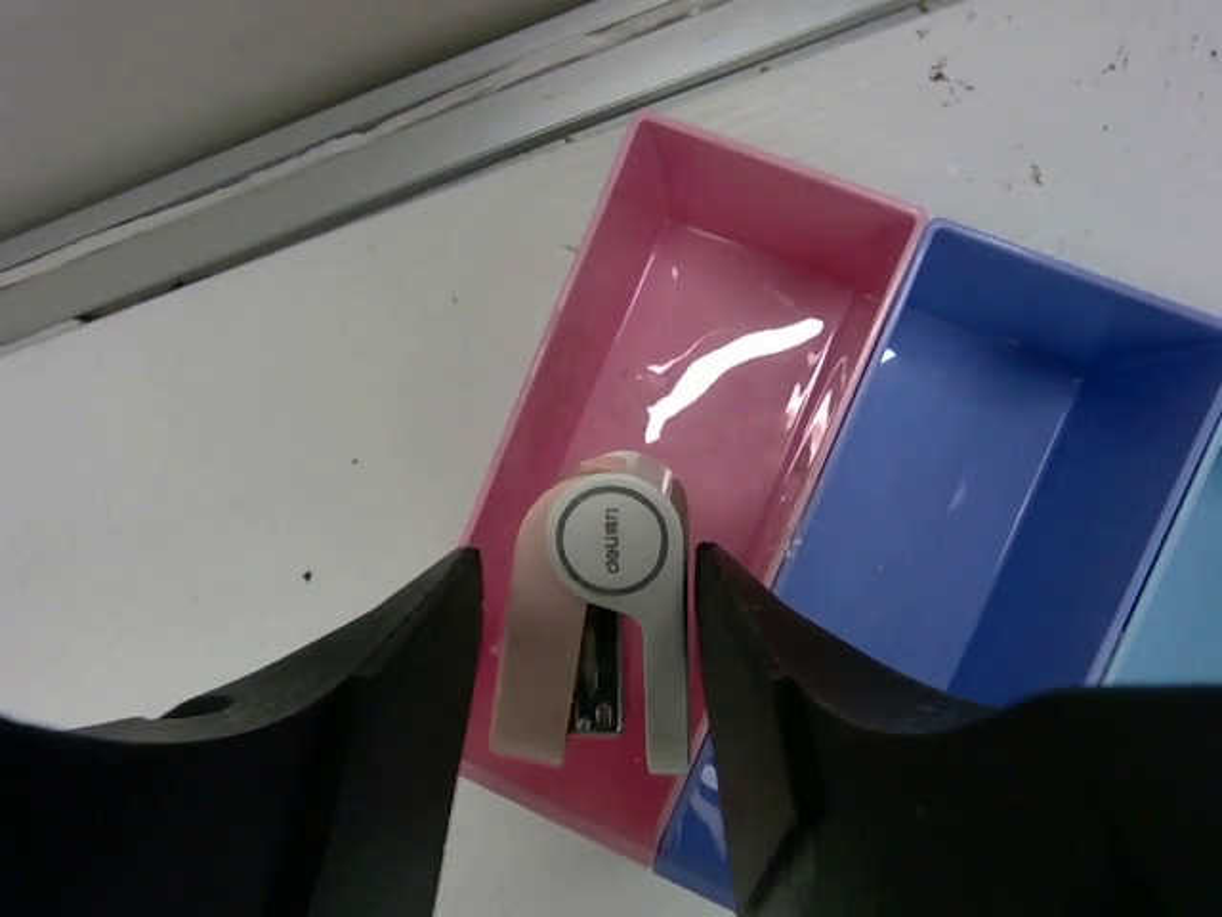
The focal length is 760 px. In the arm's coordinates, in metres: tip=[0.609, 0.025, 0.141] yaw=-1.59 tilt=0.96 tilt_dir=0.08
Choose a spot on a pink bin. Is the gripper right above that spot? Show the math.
Pink bin: pixel (736, 276)
Spot straight below the gripper: (588, 561)
Gap right in the picture: about 0.032 m
Gap up in the picture: about 0.087 m
Picture right, in the arm's axes = (cos(yaw), sin(yaw)) = (cos(-1.59), sin(-1.59)) = (-0.019, -1.000)
Picture up, in the arm's axes = (-sin(yaw), cos(yaw)) = (1.000, -0.019)
Move = gap right * picture right + gap up * picture up = 0.032 * (-0.019, -1.000) + 0.087 * (1.000, -0.019) = (0.086, -0.034) m
Target = tip + move = (0.609, 0.025) + (0.086, -0.034) = (0.695, -0.009) m
Length of the move = sqrt(0.086^2 + (-0.034)^2) = 0.092 m
Lined up (within 0.02 m)? 0.092 >= 0.02, so no
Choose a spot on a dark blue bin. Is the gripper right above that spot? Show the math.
Dark blue bin: pixel (1033, 415)
Spot straight below the gripper: (588, 561)
Gap right in the picture: about 0.122 m
Gap up in the picture: about 0.039 m
Picture right, in the arm's axes = (cos(yaw), sin(yaw)) = (cos(-1.59), sin(-1.59)) = (-0.019, -1.000)
Picture up, in the arm's axes = (-sin(yaw), cos(yaw)) = (1.000, -0.019)
Move = gap right * picture right + gap up * picture up = 0.122 * (-0.019, -1.000) + 0.039 * (1.000, -0.019) = (0.037, -0.123) m
Target = tip + move = (0.609, 0.025) + (0.037, -0.123) = (0.646, -0.098) m
Length of the move = sqrt(0.037^2 + (-0.123)^2) = 0.128 m
Lined up (within 0.02 m)? 0.128 >= 0.02, so no
